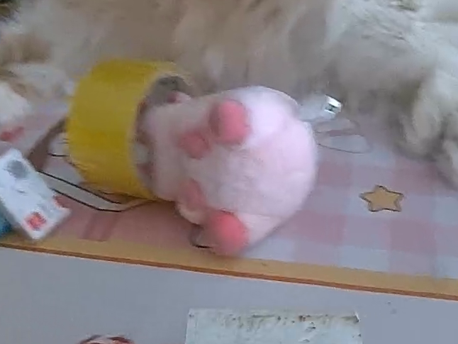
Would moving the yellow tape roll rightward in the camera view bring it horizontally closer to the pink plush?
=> yes
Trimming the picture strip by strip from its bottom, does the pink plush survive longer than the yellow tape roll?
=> no
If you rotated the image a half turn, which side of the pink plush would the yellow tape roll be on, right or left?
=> right
